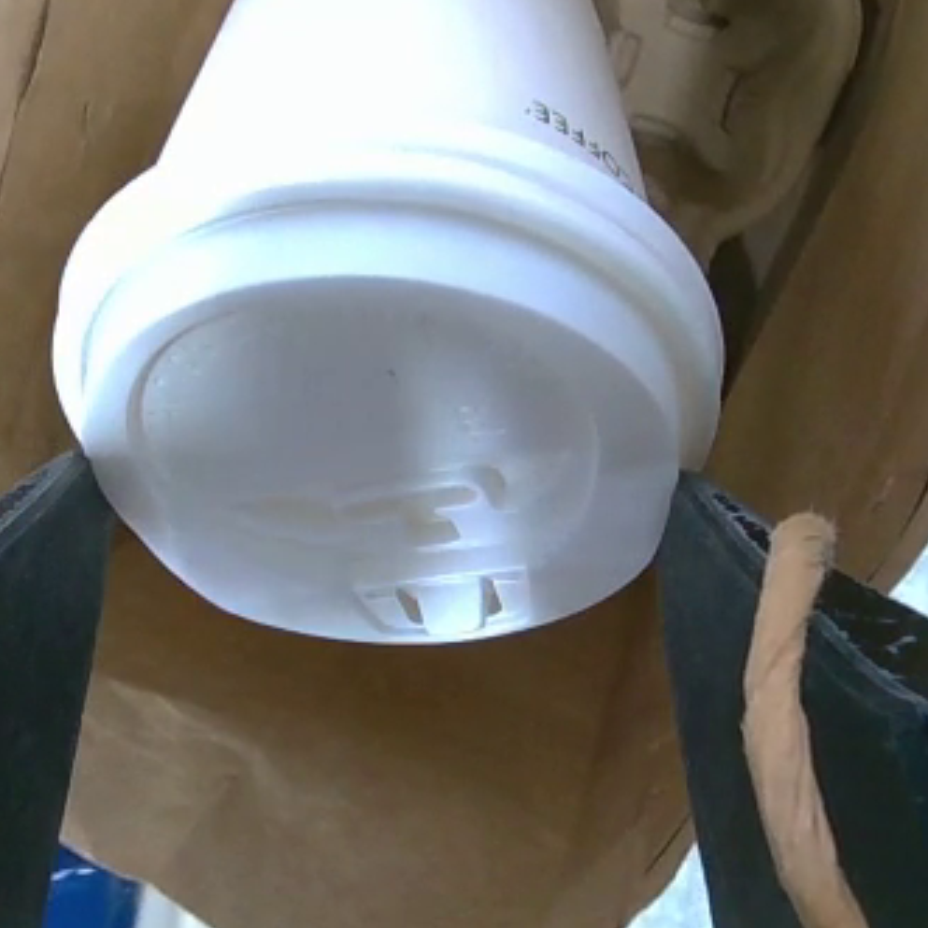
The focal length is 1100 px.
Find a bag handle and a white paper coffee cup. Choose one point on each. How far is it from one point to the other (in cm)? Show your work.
Bag handle: at (780, 761), depth ≈ 9.4 cm
White paper coffee cup: at (388, 340), depth ≈ 12.7 cm
Offset across the image ≈ 5.1 cm
Depth offset = 12.7 − 9.4 = 3.3 cm
Total distance = √(offset across the image² + depth offset²) = √(5.1² + 3.3²) = 6.1 cm
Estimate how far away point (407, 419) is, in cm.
13.6
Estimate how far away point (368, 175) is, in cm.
11.7
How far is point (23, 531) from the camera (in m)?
0.115
